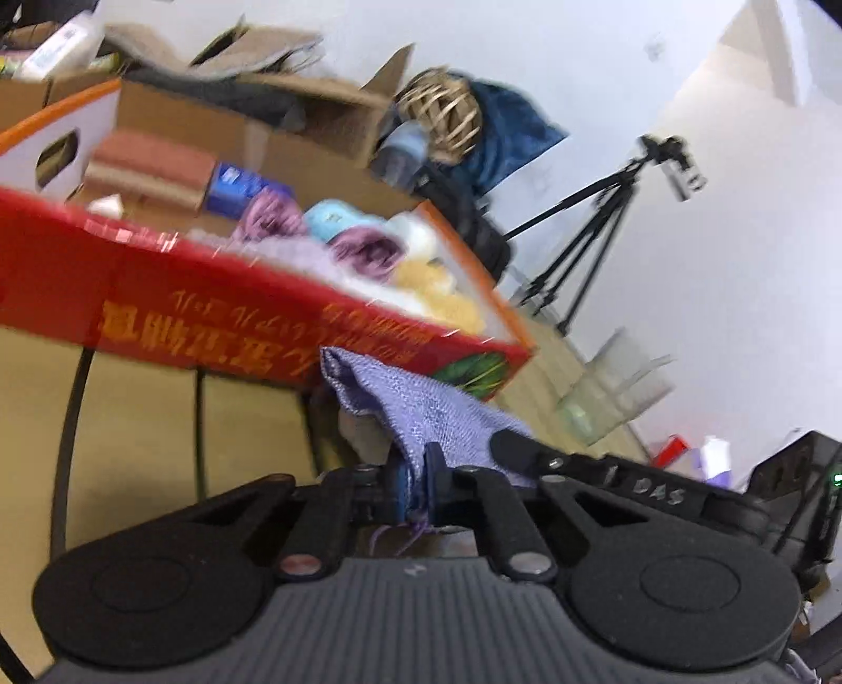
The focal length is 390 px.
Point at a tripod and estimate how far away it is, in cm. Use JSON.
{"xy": [615, 191], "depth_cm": 86.8}
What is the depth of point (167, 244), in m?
0.114
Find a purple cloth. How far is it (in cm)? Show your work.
Position in the image: (372, 252)
Edges: (338, 233), (395, 266)
Apparent size = √((395 − 338)² + (266 − 233)²) = 66 px
Real size ≈ 4.4 cm
Depth = focal length × real size ÷ apparent size = 390 × 4.4 ÷ 66 = 26.0 cm
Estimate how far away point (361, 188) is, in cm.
35.1
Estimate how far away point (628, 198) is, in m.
0.843
